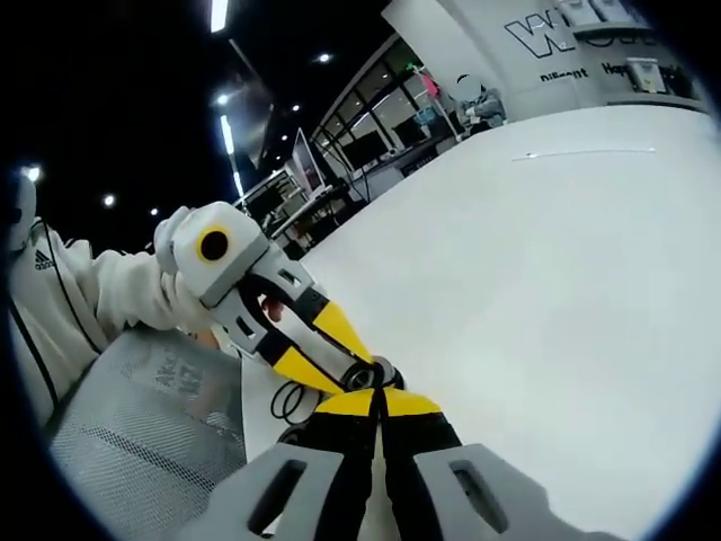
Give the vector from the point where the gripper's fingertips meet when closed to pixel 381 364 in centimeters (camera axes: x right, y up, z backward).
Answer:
(0.2, 0.9, -1.0)

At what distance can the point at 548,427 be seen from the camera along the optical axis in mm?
67

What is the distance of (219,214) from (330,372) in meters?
0.152

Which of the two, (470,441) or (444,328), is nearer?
(470,441)

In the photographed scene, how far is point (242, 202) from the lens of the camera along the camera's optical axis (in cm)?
456.2

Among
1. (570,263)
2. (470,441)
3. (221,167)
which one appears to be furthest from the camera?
(221,167)

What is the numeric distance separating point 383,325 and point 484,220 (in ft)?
0.540

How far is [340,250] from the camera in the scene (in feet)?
1.562

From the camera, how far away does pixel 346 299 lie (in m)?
0.285

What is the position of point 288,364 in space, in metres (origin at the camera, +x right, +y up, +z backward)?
(-0.051, -0.055, -0.136)

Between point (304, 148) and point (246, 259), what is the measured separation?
73.6 cm

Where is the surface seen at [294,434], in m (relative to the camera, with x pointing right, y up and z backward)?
(-0.049, -0.100, -0.121)

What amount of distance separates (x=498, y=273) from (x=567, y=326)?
7.7cm

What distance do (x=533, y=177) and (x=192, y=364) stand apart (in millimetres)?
543

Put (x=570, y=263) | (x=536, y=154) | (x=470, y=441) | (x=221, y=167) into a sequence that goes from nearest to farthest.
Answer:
(x=470, y=441) → (x=570, y=263) → (x=536, y=154) → (x=221, y=167)

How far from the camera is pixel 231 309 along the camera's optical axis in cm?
16.2

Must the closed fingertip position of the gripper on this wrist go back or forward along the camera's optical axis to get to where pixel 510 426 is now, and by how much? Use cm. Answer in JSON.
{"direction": "back", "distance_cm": 4.5}

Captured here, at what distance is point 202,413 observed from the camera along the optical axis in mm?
188

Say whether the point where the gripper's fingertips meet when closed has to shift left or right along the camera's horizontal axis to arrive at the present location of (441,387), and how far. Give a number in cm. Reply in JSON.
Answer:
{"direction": "right", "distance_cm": 3.6}

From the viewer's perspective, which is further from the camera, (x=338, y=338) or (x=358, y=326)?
(x=358, y=326)

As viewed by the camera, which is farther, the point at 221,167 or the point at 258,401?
the point at 221,167

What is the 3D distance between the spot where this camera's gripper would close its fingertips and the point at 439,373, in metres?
0.038

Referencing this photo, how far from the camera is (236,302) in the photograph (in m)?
0.165

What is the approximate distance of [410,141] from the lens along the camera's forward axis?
294.3 centimetres

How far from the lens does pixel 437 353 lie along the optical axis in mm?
146

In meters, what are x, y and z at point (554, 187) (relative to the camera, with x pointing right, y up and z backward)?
(0.217, 0.105, -0.206)

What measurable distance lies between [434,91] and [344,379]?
266.2 centimetres
